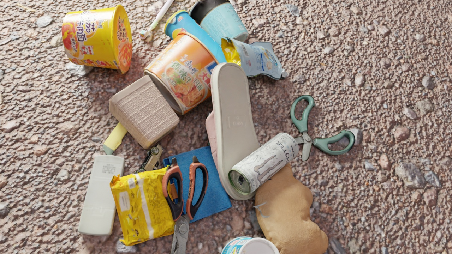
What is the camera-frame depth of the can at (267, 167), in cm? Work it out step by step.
Edges: (233, 187), (293, 137)
Real size parallel to the image plane ≈ 14.8 cm
Apparent size = √((293 - 233)² + (187 - 137)²) = 78 px
Focal length ≈ 320 px
Depth = focal length × real size / apparent size = 320 × 14.8 / 78 = 60.7 cm
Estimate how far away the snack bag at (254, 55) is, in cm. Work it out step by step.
Edges: (221, 38), (287, 76)
Real size parallel to the image plane ≈ 17.3 cm
Apparent size = √((287 - 221)² + (76 - 38)²) = 76 px
Depth = focal length × real size / apparent size = 320 × 17.3 / 76 = 72.8 cm
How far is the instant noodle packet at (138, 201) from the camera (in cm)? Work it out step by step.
Edges: (138, 172), (149, 239)
Real size parallel to the image plane ≈ 12.2 cm
Apparent size = √((149 - 138)² + (239 - 172)²) = 68 px
Depth = focal length × real size / apparent size = 320 × 12.2 / 68 = 57.4 cm
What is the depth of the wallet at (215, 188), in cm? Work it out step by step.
Edges: (184, 152), (208, 216)
Real size parallel to the image plane ≈ 13.4 cm
Apparent size = √((208 - 184)² + (216 - 152)²) = 68 px
Depth = focal length × real size / apparent size = 320 × 13.4 / 68 = 63.1 cm
